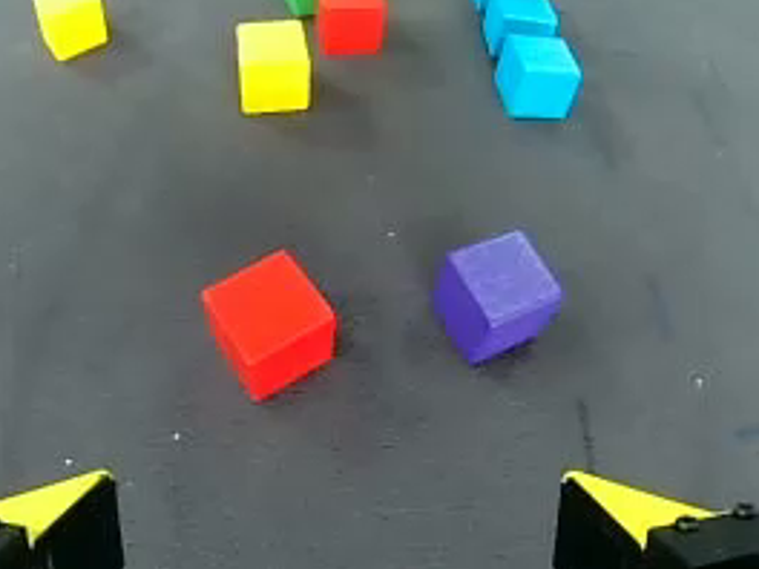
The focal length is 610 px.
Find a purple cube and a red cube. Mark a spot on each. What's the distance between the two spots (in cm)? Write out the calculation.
Purple cube: pixel (498, 291), depth ≈ 18.8 cm
Red cube: pixel (268, 317), depth ≈ 17.7 cm
Difference in the image plane ≈ 7.0 cm
Depth difference = 18.8 − 17.7 = 1.1 cm
Distance = √(difference in the image plane² + depth difference²) = √(7.0² + 1.1²) = 7.1 cm
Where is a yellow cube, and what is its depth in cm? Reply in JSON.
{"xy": [70, 10], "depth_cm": 26.5}
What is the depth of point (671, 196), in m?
0.259
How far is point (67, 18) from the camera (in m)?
0.267
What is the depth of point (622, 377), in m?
0.206
